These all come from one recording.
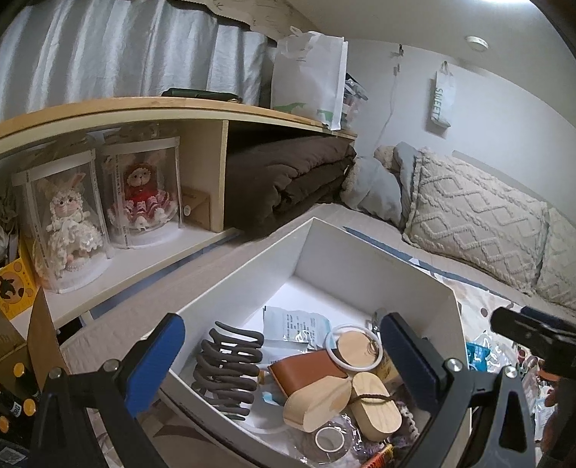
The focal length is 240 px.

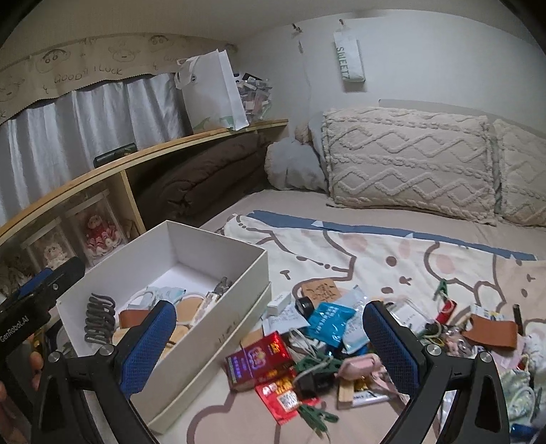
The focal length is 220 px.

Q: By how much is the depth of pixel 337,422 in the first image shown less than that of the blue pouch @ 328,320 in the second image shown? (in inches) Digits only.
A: 4.5
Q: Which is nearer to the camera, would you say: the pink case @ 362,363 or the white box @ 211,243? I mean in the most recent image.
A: pink case
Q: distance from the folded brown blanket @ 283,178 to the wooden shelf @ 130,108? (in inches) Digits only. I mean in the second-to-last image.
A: 13.9
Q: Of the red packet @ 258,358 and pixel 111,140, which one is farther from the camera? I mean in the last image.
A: pixel 111,140
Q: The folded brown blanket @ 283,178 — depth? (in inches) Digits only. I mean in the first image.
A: 20.4
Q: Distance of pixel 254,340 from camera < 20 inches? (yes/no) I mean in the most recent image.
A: Yes.
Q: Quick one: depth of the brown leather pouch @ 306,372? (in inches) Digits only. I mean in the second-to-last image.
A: 8.2
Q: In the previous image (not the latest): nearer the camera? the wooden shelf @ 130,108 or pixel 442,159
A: wooden shelf @ 130,108
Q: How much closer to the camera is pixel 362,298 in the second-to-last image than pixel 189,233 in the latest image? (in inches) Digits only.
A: 2.4
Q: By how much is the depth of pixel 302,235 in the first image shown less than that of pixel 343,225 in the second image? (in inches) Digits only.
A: 9.3
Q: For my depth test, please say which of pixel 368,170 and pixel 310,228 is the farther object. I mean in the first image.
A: pixel 368,170
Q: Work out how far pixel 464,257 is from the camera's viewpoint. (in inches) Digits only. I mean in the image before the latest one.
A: 26.7
